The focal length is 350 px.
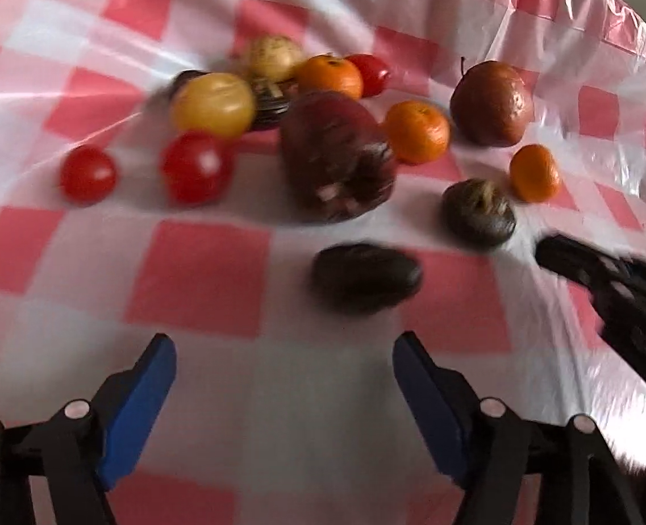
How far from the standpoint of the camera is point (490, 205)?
0.163m

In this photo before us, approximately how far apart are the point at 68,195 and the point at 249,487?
15.7 cm

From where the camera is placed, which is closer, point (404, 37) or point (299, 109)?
point (299, 109)

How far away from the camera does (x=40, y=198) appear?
0.493 ft

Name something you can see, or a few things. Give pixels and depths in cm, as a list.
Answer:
- yellow fruit (212, 103): 15.6 cm
- brown-red apple (492, 103): 19.9 cm
- table (325, 405): 11.8 cm
- dark red fruit (336, 155): 13.5 cm
- red-and-white checked tablecloth (207, 273): 14.3 cm

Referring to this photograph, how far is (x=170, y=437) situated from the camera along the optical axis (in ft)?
0.333

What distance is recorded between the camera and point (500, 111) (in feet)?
0.653

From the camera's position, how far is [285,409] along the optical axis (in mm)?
115

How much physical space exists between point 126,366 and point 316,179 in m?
0.105

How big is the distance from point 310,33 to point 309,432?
0.879 ft

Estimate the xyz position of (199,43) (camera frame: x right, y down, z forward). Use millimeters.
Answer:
(-94, -174, 225)

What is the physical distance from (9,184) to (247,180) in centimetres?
15.3

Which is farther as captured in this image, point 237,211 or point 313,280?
point 237,211

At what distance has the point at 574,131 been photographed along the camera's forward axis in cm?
26.9

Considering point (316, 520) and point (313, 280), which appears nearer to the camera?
point (316, 520)

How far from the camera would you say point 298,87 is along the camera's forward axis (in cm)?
21.3

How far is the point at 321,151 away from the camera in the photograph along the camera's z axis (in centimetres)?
13.4

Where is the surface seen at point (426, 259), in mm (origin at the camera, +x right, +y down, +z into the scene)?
(50, -1, 164)
